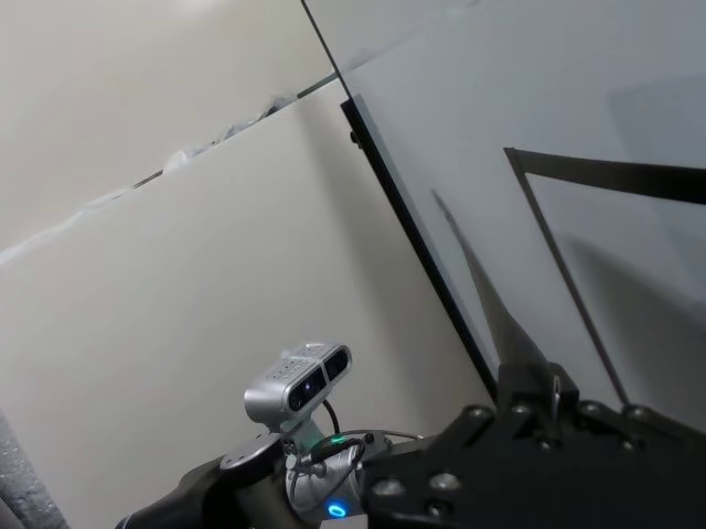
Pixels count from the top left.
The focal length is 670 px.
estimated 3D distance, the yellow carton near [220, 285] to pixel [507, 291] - not visible
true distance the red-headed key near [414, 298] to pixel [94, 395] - red-headed key not visible
